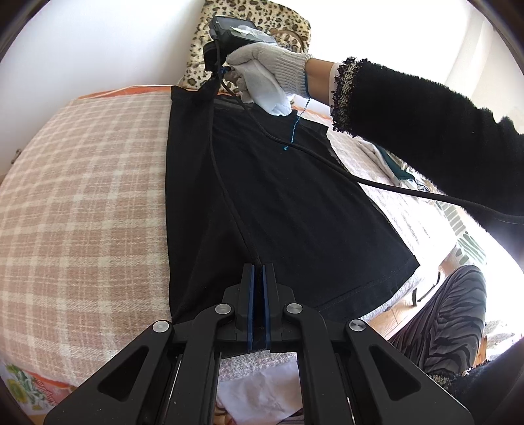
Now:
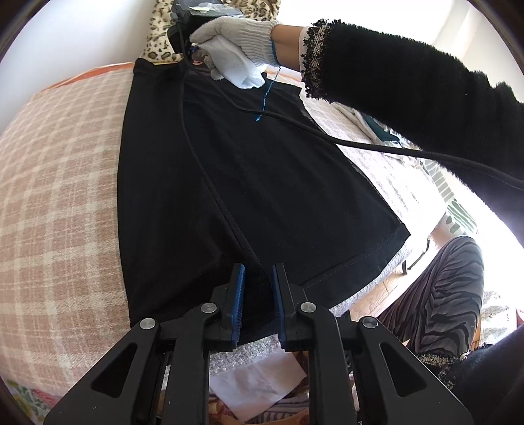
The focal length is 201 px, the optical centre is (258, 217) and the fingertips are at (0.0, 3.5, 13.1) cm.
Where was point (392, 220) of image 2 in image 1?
[404, 252]
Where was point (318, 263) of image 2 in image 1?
[341, 284]
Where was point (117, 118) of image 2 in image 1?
[166, 142]
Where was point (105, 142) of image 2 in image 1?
[158, 164]
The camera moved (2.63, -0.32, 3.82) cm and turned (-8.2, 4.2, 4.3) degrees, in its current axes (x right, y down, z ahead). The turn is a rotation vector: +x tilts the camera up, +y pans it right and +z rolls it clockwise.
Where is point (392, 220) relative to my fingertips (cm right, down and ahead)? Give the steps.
In image 1: (404, 252)
Lens distortion: too large to triangulate
Depth by eye ≈ 24.1 cm
Right of the camera ≈ 19.1 cm
Down from the camera ≈ 0.5 cm
Offset = (right, down, depth) − fingertips = (19.1, 0.5, 24.1) − (0.0, 3.5, 13.1) = (19.1, -3.0, 11.0) cm
Between the fingers? no
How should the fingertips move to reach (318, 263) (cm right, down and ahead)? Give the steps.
In image 1: (341, 284)
Lens distortion: too large to triangulate
Depth by eye ≈ 16.4 cm
Right of the camera ≈ 5.1 cm
Down from the camera ≈ 3.9 cm
Offset = (right, down, depth) − fingertips = (5.1, 3.9, 16.4) − (0.0, 3.5, 13.1) = (5.1, 0.4, 3.3) cm
Between the fingers? no
